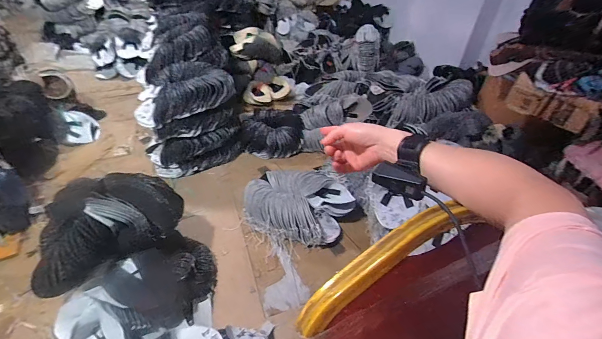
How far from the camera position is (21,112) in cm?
165.0

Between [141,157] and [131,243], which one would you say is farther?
[141,157]

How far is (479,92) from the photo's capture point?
1656 mm

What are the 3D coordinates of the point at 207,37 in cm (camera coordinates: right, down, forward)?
(-54.0, -75.5, 176.5)

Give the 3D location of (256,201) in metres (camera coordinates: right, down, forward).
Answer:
(-0.204, 0.143, 1.399)

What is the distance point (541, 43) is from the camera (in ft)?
3.627

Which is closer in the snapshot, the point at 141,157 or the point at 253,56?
the point at 141,157

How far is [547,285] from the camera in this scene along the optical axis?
198 millimetres

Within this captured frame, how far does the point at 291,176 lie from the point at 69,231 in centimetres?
91.4

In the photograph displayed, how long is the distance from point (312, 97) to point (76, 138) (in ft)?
4.812

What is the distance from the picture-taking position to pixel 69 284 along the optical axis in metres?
0.964

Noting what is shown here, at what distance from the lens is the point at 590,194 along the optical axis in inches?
55.28

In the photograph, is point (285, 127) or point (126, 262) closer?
point (126, 262)

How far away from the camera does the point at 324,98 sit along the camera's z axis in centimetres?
205.4

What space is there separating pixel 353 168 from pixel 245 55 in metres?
1.895

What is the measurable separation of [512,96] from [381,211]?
81.9 centimetres

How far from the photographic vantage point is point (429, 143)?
0.427 metres

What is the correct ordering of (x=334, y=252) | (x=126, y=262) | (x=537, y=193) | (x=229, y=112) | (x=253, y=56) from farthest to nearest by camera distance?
(x=253, y=56)
(x=229, y=112)
(x=334, y=252)
(x=126, y=262)
(x=537, y=193)

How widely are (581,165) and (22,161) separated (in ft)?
8.681

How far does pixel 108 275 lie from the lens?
3.186 ft

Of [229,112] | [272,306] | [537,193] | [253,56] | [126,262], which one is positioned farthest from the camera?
[253,56]

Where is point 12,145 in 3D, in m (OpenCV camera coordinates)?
(-1.494, -0.122, 1.590)

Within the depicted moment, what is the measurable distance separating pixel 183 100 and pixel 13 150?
0.950m
